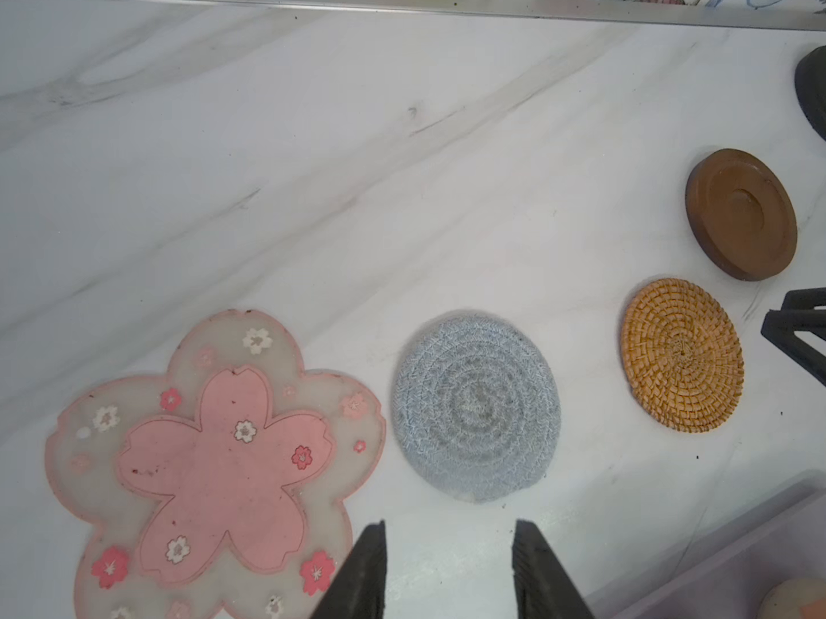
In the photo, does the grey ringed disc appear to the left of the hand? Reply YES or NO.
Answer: NO
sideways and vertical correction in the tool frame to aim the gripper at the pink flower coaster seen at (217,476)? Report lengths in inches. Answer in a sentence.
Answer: Aligning the claw with the pink flower coaster seen at (217,476) in the gripper frame takes 4.7 inches to the left and 2.5 inches down.
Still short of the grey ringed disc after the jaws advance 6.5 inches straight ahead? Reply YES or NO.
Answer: NO
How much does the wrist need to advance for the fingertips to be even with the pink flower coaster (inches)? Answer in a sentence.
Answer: The gripper's remaining advance to be level with the pink flower coaster is 3.2 inches.
